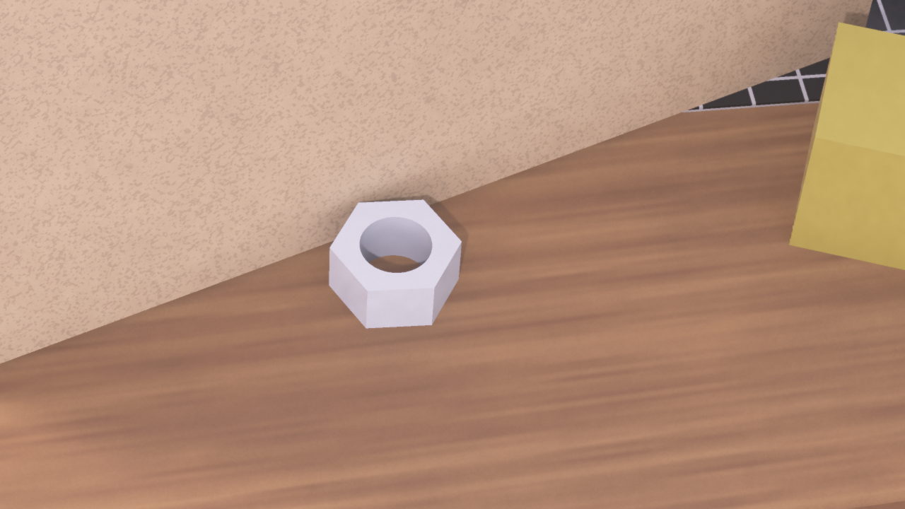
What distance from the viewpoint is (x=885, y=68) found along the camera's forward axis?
70.2 centimetres

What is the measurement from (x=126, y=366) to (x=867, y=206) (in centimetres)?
21.3

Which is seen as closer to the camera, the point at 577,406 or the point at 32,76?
the point at 32,76

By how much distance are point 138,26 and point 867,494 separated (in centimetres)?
23.1

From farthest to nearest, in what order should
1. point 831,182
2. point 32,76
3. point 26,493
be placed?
1. point 831,182
2. point 26,493
3. point 32,76

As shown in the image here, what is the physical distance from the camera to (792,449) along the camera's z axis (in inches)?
26.52

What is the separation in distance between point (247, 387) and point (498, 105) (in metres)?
0.108

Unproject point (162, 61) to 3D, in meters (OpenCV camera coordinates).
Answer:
(-0.073, -0.049, 0.620)

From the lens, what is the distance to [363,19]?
64.6 cm

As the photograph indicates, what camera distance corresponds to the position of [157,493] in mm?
654

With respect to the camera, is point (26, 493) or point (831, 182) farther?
point (831, 182)

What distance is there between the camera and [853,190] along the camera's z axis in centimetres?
69.6

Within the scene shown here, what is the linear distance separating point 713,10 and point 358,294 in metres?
0.135

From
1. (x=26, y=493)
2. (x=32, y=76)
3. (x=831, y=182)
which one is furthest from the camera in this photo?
(x=831, y=182)

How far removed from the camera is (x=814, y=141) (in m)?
0.685

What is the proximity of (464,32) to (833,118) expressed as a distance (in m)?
0.107

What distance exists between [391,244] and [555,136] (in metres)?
0.061

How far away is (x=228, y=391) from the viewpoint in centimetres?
67.7

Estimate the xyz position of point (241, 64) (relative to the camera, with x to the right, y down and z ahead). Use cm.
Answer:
(-5.4, -4.9, 63.6)

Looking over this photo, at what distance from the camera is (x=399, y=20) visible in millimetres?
654

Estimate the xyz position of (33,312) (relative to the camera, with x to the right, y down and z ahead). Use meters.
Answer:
(-0.113, 0.016, 0.668)

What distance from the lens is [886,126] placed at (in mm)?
688
